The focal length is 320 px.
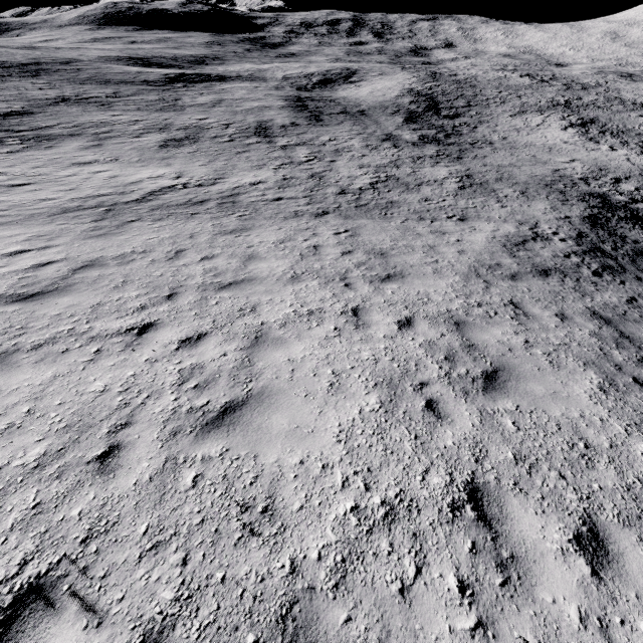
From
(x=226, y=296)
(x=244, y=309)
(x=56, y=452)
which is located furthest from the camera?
(x=226, y=296)

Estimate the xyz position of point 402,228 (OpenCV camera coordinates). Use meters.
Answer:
(3.25, -3.74, 12.93)

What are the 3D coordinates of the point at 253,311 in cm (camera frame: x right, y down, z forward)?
(-141, -20, 670)

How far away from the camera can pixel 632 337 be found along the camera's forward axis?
7.21 m

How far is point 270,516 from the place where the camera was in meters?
3.17

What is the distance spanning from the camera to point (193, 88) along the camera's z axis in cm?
4325

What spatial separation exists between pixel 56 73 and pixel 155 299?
56727 mm

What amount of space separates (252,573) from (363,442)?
1.76 metres

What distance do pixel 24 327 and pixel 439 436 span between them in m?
7.30

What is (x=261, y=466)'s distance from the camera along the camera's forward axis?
3635 mm

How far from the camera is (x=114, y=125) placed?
27406 millimetres

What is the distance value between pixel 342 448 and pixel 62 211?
47.4ft

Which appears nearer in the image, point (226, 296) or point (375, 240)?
point (226, 296)

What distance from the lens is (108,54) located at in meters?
69.6

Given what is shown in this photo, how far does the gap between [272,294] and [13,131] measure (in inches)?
1227

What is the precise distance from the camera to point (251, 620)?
2.51 metres

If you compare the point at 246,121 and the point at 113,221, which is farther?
the point at 246,121

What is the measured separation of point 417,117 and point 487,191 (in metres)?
25.6

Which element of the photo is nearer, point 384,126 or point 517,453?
point 517,453

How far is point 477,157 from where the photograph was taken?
2667 cm

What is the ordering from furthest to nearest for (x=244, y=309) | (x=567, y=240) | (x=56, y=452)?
1. (x=567, y=240)
2. (x=244, y=309)
3. (x=56, y=452)

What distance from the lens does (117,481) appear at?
3.42 m

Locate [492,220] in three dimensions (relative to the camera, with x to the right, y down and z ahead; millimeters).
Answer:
(8238, -4856, 15461)
